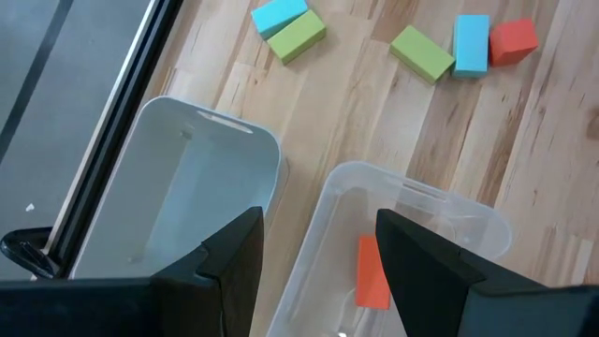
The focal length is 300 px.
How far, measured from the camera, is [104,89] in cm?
138.5

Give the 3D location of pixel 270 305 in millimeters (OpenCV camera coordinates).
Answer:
(-33, 140, 313)

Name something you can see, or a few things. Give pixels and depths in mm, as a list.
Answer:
- red block (372, 272): 268 mm

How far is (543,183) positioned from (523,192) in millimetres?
20

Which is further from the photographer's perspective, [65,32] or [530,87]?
[65,32]

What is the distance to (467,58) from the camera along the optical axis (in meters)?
0.301

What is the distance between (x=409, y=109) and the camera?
31.9cm

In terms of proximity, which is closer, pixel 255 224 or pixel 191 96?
pixel 255 224

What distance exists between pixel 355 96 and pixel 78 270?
0.310m

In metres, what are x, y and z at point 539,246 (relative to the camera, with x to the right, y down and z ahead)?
(0.225, 0.071, 0.283)

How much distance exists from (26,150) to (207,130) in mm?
1612

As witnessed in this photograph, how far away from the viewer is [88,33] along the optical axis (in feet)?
4.721

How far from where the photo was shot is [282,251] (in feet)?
1.044

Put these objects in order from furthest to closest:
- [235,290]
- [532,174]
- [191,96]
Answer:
[191,96] → [532,174] → [235,290]

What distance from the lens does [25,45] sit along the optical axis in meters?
1.488

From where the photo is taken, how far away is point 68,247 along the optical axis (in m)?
0.342

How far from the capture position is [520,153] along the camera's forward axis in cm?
29.6

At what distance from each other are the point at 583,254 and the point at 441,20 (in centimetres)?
26.8
